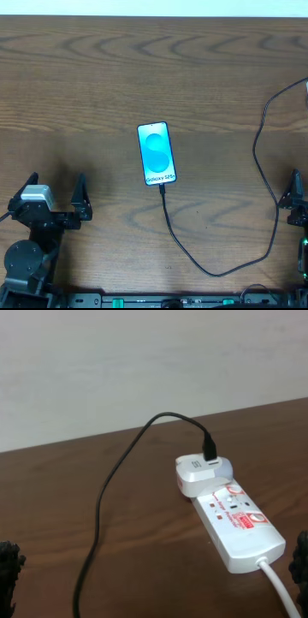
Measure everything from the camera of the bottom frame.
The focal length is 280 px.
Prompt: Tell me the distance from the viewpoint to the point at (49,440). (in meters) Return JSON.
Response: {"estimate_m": 0.594}

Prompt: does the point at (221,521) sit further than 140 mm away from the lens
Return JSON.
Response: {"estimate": true}

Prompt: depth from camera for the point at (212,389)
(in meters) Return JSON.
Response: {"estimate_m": 0.616}

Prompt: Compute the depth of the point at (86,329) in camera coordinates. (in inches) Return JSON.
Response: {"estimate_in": 20.2}

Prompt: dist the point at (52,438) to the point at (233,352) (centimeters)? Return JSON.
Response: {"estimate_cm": 42.7}

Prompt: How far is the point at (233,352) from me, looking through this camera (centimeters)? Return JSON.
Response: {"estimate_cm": 58.7}

